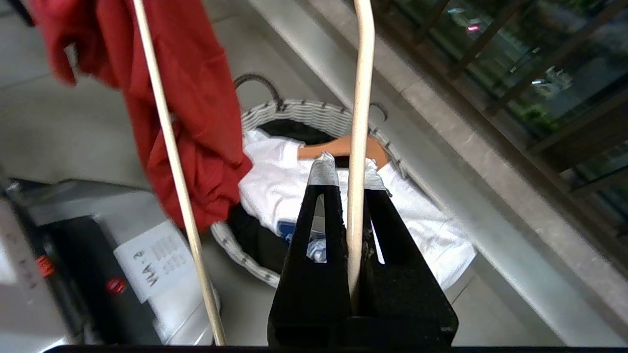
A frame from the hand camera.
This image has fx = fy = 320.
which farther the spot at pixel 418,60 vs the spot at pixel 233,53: the spot at pixel 233,53
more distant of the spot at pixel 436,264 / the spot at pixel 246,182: the spot at pixel 246,182
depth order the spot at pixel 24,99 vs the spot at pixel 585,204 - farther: the spot at pixel 24,99
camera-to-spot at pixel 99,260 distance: 49.9 cm
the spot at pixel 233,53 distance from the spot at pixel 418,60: 67.4 cm
